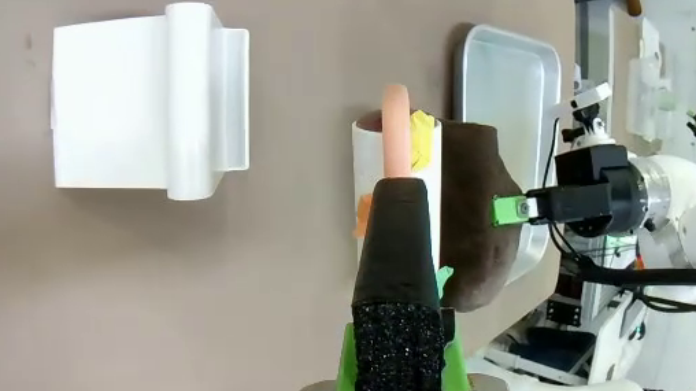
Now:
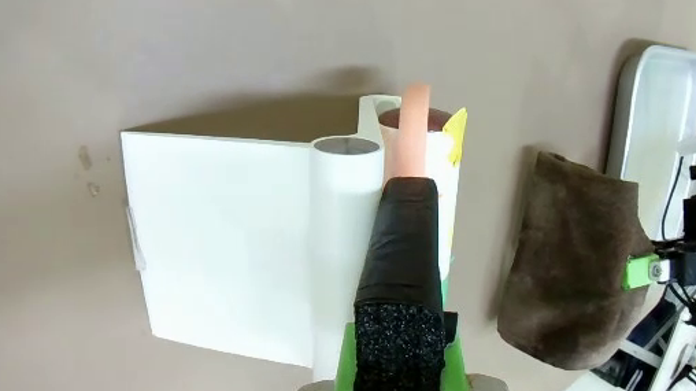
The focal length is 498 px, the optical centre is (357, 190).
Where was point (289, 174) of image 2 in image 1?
[155, 34]
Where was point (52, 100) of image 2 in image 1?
[13, 2]
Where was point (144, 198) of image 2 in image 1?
[62, 71]
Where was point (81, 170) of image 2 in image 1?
[24, 49]
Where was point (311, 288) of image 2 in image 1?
[165, 106]
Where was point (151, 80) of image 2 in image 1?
out of view
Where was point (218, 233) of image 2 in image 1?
[108, 85]
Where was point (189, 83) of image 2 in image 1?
[99, 3]
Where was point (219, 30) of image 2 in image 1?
out of view
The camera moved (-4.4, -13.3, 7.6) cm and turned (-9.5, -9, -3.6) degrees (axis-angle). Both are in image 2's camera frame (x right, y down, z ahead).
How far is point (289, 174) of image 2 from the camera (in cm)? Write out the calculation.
Same point in image 1: (155, 34)
Lens distortion: too large to triangulate
Depth ≈ 18.2 cm
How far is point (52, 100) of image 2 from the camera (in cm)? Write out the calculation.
Same point in image 1: (13, 2)
Lens distortion: too large to triangulate
Depth ≈ 17.1 cm
